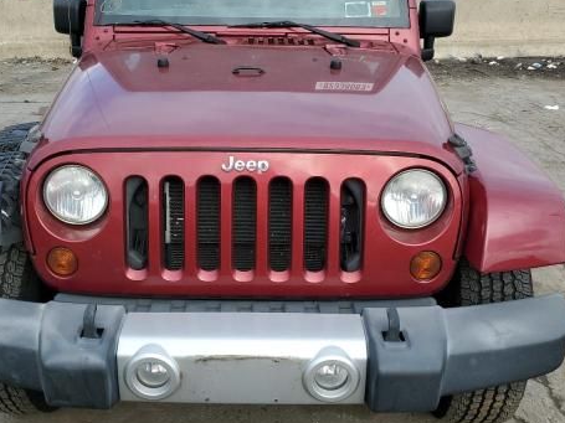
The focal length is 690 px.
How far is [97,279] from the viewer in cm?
222

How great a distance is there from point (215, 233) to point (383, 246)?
1.75ft

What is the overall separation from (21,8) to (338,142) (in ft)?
32.1

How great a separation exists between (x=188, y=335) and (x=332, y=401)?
46 centimetres

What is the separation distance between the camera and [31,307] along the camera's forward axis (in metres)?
2.08

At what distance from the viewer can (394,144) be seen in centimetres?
214

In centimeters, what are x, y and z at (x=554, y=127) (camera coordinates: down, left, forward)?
(-88, -280, 721)

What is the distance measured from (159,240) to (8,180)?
59 centimetres

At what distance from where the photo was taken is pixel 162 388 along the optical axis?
2.00m

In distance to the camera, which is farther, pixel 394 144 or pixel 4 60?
pixel 4 60

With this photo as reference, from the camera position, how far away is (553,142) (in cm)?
667

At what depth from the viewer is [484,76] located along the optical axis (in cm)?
974

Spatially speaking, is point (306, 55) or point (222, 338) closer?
point (222, 338)

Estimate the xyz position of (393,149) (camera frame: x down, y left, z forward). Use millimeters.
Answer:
(-191, -339, 2123)

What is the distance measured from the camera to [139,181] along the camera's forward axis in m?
2.13

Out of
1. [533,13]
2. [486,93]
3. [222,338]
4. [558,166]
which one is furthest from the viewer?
[533,13]

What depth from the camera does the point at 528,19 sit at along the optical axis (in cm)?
1049

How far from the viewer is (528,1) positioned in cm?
1039

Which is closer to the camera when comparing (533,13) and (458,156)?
(458,156)

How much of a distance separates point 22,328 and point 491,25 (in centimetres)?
992

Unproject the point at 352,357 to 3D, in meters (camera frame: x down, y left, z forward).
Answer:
(0.41, -0.19, 1.97)

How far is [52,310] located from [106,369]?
263 millimetres

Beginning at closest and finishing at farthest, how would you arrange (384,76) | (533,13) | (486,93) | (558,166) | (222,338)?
(222,338) → (384,76) → (558,166) → (486,93) → (533,13)
